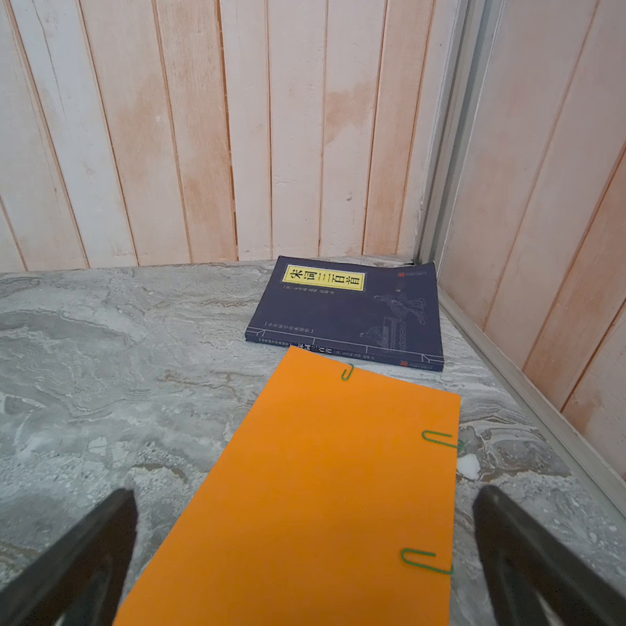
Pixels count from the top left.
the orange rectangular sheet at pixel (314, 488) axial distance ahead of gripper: 9 cm
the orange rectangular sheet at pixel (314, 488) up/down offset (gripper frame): down: 11 cm
